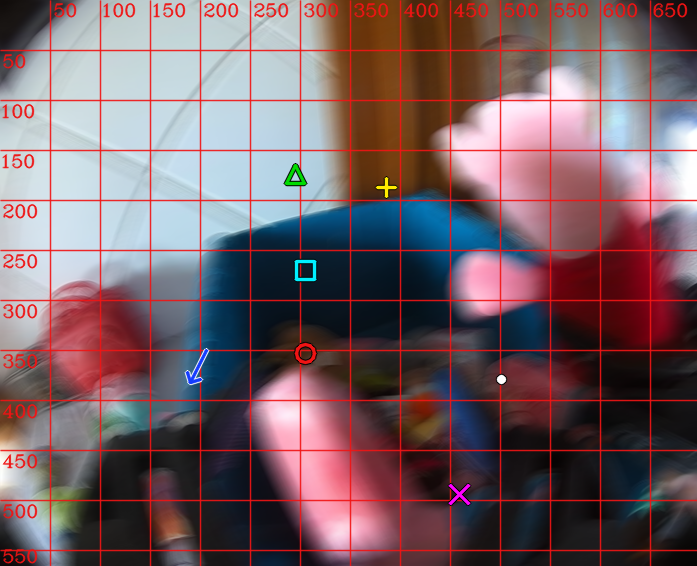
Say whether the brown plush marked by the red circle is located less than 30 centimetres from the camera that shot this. No.
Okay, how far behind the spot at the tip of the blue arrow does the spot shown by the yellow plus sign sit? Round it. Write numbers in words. Forty-five centimetres.
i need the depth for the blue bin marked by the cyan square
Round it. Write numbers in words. Forty-nine centimetres.
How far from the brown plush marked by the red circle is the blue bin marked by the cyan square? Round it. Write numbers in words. Eighteen centimetres.
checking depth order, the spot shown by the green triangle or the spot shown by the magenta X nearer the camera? The spot shown by the magenta X.
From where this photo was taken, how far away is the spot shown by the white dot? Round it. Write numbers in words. Twenty-nine centimetres.
